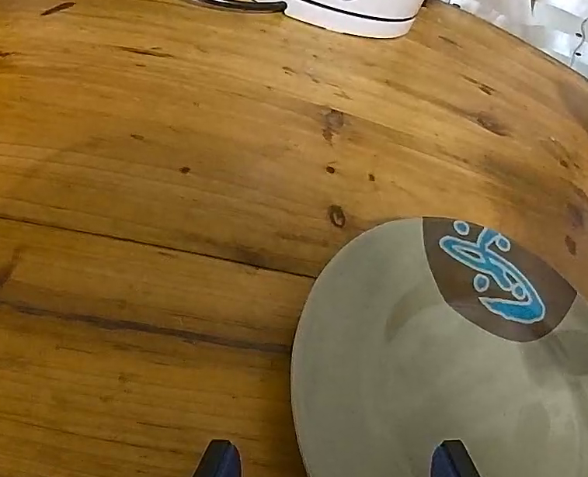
If I drew a straight line from pixel [30, 5] to pixel [81, 338], how long would it be? Use m. Tell me briefly. Straight line: 0.235 m.
Range to pixel [25, 271]? Use m. Tell me briefly. The camera is 0.140 m from pixel [25, 271].
Is pixel [81, 338] farther from the camera than pixel [550, 100], or is it the other way around? Tell me briefly. Pixel [550, 100] is the farther one.
Pixel [211, 57] is it farther from camera than pixel [9, 316]? Return a boolean. True
Give me the depth of pixel [30, 5]. Use m. Tell me briefly. Maybe 0.242 m.
